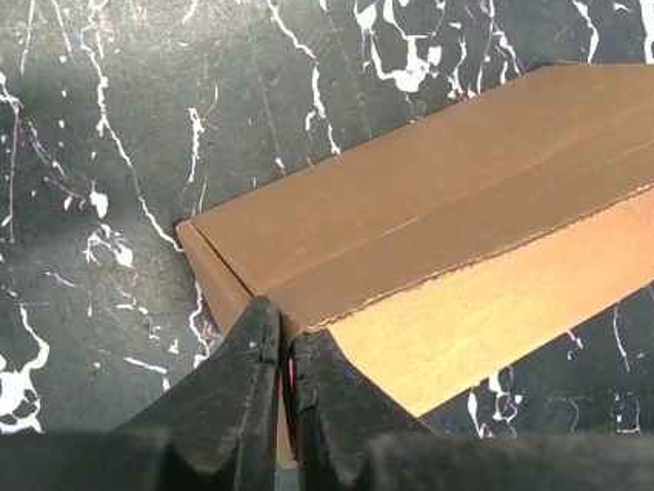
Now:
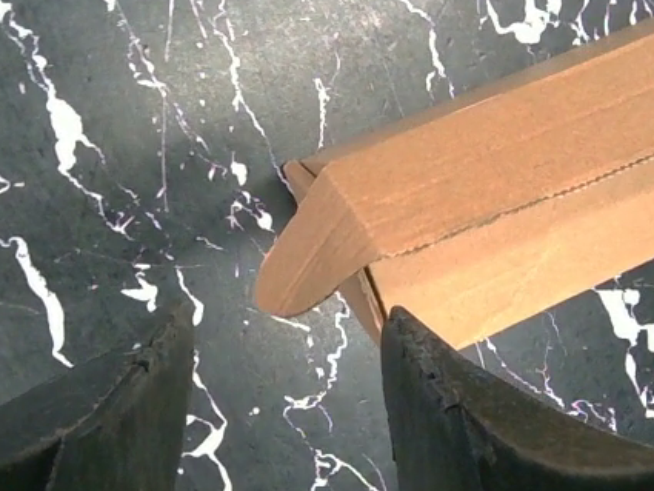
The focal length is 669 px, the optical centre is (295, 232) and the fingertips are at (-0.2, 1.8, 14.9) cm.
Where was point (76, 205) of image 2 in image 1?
out of view
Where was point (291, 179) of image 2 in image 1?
[181, 236]
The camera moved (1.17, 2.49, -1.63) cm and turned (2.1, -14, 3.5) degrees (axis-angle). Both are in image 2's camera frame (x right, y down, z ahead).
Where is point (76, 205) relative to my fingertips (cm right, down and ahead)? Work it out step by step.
Same point in image 1: out of view, so can't triangulate
Depth by eye ≈ 26.1 cm
Right of the camera = (x - centre x) × depth / focal length = (76 - 295) × 26.1 / 669 = -8.5 cm
Down from the camera = (y - centre y) × depth / focal length = (205 - 232) × 26.1 / 669 = -1.1 cm
From the fingertips = (right, down, depth) - fingertips = (-8.5, -1.1, 26.1) - (-0.2, 1.8, 14.9) = (-8.3, -2.9, 11.2) cm
If I closed now, would that point be between the fingertips? no
